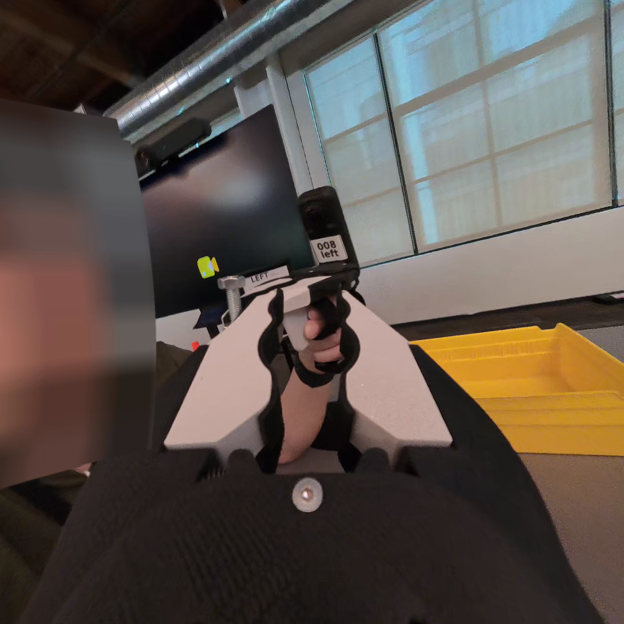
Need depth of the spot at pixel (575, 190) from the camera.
Approx. 223 cm
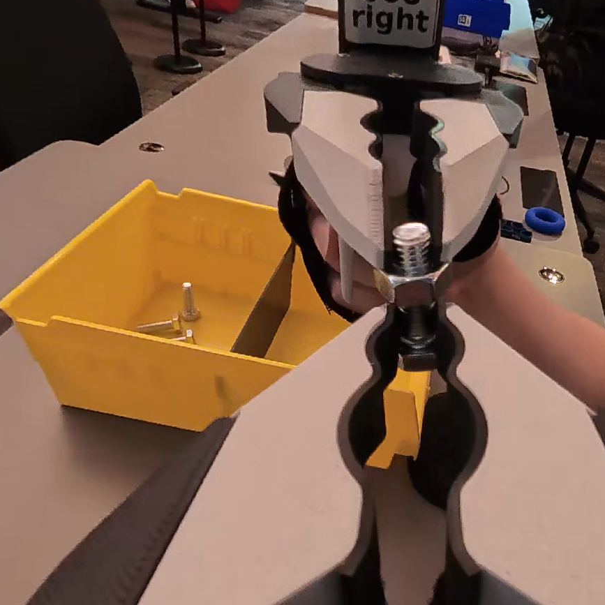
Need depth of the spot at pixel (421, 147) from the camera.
Approx. 19 cm
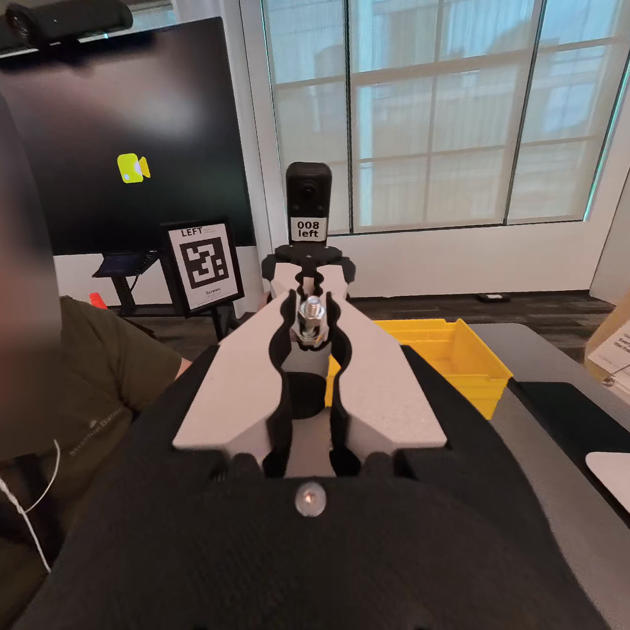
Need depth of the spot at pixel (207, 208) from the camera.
Approx. 145 cm
